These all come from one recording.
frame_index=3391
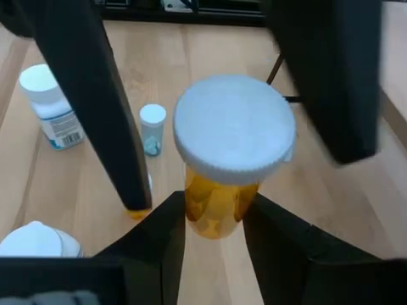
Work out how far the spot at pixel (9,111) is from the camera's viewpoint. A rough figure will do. 318 mm.
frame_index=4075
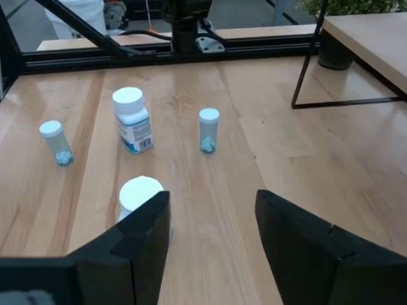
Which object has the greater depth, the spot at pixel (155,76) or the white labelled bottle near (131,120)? The spot at pixel (155,76).
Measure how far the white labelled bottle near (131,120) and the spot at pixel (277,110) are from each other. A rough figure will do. 251 mm.
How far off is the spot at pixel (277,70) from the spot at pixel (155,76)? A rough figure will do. 252 mm.
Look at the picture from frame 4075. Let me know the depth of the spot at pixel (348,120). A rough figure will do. 457 mm.
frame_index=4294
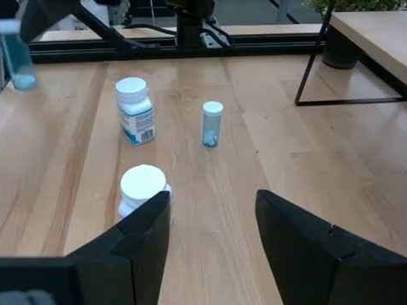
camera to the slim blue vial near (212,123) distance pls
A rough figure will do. 366 mm.
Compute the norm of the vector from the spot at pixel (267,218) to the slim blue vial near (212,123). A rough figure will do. 279 mm.
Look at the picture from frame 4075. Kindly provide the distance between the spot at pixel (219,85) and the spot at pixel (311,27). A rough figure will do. 360 mm.
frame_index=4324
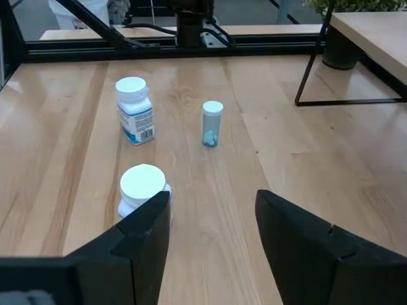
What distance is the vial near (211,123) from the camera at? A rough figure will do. 366 mm.
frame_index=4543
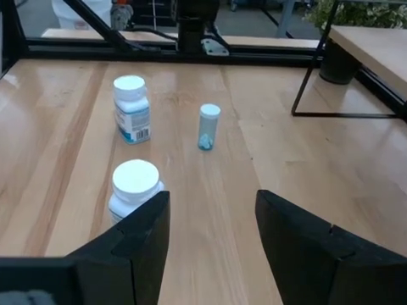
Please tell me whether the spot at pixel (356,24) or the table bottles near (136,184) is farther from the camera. The spot at pixel (356,24).
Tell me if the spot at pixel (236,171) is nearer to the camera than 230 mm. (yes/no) No.
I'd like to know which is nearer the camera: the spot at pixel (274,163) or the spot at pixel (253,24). The spot at pixel (274,163).
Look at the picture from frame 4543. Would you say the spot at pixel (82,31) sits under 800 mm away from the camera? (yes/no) Yes.
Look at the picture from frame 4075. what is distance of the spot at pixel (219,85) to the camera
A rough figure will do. 532 mm.
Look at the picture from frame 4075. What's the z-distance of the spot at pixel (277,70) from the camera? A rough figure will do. 579 mm.
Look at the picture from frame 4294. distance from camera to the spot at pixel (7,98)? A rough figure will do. 458 mm.
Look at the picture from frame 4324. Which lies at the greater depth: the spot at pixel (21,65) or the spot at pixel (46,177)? The spot at pixel (21,65).
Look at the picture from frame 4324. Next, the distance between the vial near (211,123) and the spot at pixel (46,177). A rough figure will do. 224 mm.
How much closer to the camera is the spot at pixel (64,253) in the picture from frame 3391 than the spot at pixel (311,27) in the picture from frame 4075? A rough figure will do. 545 mm.
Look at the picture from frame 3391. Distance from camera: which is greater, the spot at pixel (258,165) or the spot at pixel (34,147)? The spot at pixel (34,147).
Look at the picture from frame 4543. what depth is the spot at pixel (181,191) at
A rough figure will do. 329 mm.
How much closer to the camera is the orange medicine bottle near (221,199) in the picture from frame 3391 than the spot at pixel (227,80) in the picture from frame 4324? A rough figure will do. 451 mm.
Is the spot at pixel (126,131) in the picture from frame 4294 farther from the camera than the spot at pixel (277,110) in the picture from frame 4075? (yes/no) No.
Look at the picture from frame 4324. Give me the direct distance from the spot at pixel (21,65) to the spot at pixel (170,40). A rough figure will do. 318 mm.
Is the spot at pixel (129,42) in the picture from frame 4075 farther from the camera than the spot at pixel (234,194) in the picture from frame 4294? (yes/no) Yes.
